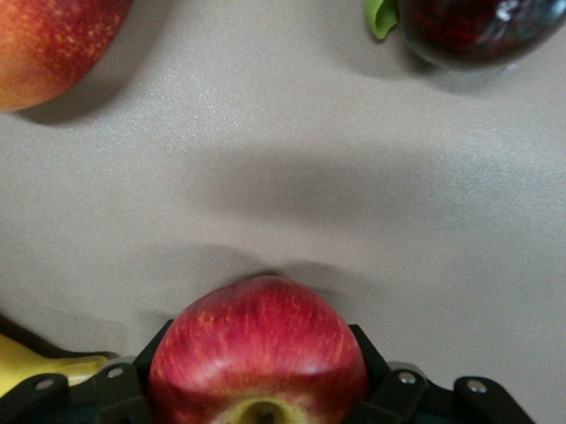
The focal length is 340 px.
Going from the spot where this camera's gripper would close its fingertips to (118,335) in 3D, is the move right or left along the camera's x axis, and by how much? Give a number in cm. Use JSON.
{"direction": "left", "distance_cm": 6.9}

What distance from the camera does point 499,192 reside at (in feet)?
0.498

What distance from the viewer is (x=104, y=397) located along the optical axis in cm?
9.5

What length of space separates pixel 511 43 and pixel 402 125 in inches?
1.92

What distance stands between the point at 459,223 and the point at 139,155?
14.4cm

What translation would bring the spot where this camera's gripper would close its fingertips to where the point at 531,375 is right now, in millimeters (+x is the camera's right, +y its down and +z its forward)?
(133, 18, 6)

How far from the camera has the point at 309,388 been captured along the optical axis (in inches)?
3.86

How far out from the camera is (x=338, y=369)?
0.333 feet

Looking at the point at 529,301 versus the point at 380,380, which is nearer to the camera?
the point at 380,380

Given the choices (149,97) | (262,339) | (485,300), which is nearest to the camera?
(262,339)

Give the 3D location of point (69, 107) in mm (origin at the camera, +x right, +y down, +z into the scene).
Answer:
(-90, -45, 141)

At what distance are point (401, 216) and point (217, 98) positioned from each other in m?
0.094

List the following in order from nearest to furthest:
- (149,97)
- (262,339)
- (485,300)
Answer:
(262,339) < (149,97) < (485,300)

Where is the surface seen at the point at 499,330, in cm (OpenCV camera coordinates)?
(10.4, 5.6, 16.5)

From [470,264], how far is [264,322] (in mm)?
108

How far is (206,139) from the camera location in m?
0.145

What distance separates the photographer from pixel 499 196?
152 mm

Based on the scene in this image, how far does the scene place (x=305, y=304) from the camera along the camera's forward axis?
11.2 cm

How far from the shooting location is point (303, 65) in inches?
5.50

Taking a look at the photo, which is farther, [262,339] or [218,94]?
[218,94]

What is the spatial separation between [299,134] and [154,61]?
0.216ft

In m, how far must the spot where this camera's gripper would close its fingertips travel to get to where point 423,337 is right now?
0.077

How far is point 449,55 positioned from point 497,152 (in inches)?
2.38

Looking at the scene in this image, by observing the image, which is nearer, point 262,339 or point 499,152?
point 262,339

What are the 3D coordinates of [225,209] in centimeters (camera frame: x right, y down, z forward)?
(-2.6, -0.3, 15.1)

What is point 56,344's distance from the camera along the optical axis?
0.529 feet
